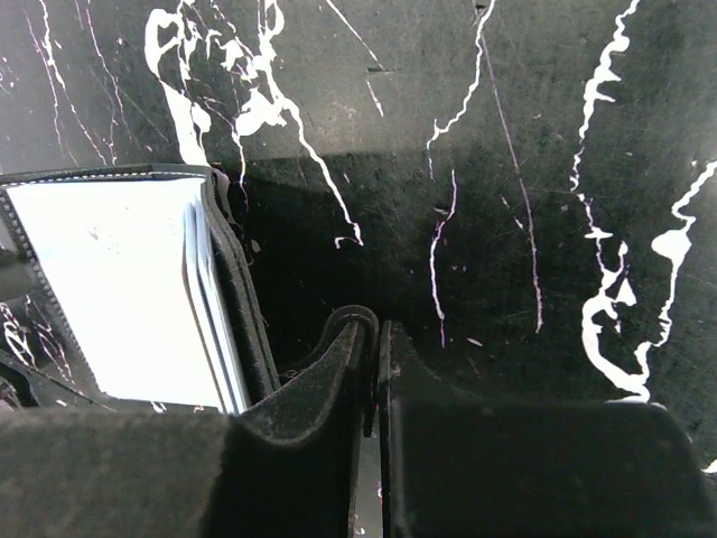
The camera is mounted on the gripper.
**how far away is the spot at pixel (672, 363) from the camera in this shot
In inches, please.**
4.3 inches

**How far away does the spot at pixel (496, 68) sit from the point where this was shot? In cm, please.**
10.2 centimetres

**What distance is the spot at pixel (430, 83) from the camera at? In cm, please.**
11.1 centimetres

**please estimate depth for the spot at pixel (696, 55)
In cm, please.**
8.3 centimetres

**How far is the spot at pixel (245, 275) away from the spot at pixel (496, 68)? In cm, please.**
10.1 centimetres

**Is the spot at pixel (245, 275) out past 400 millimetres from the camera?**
no

